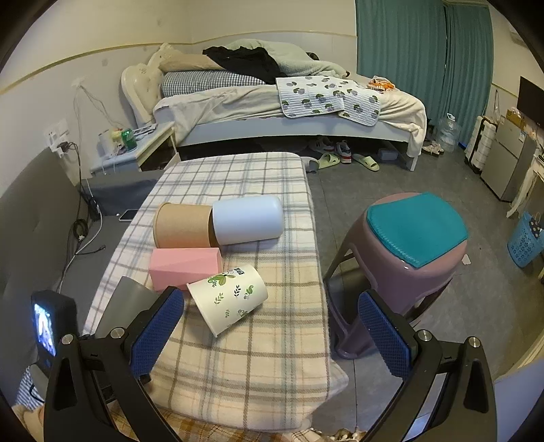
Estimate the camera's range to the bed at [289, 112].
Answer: About 45.5 inches
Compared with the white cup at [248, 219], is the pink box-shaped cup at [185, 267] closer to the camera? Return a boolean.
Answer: True
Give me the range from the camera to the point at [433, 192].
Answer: About 48.1 inches
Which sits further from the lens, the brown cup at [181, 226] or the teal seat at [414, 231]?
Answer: The teal seat
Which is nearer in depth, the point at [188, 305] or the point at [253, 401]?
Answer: The point at [253, 401]
